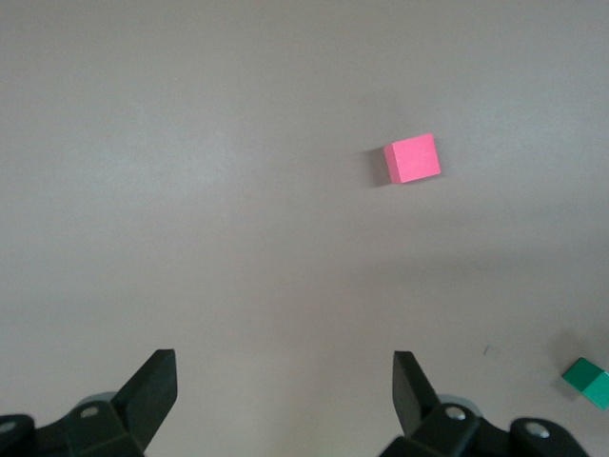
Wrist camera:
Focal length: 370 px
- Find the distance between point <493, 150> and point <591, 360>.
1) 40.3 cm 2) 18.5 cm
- 1
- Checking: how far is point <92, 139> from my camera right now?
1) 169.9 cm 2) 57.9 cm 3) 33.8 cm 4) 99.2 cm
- 2
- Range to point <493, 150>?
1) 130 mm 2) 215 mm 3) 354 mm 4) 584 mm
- 4
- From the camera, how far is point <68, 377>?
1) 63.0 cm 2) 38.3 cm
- 1
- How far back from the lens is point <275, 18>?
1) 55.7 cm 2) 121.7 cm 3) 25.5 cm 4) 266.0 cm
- 1
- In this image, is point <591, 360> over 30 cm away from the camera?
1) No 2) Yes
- 2
